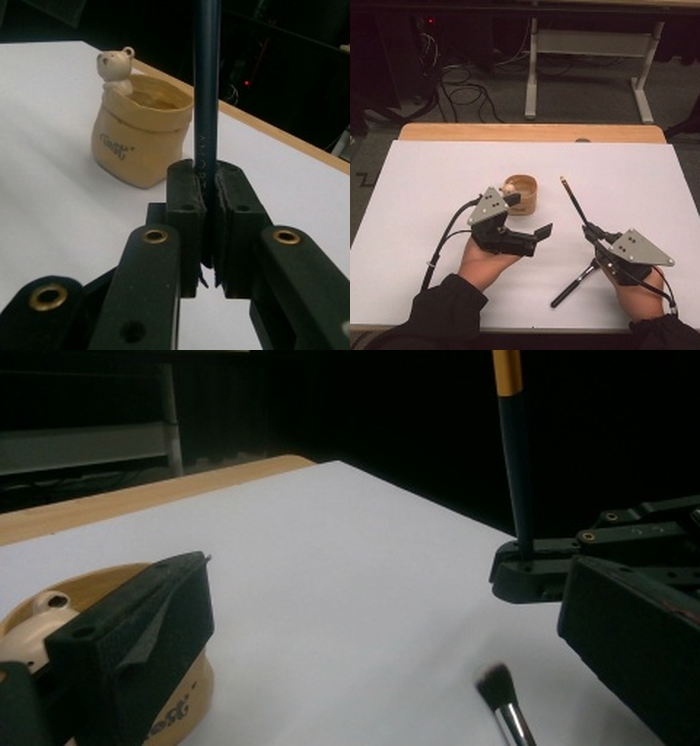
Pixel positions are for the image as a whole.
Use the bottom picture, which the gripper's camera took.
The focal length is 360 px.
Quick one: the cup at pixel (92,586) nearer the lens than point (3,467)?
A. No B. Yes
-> B
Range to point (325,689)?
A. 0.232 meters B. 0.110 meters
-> A
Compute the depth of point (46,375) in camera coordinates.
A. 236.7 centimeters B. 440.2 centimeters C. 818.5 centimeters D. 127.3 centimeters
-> D
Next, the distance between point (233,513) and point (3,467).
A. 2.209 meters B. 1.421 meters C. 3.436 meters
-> B
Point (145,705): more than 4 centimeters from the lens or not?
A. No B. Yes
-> B
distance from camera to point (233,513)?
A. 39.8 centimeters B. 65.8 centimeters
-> A
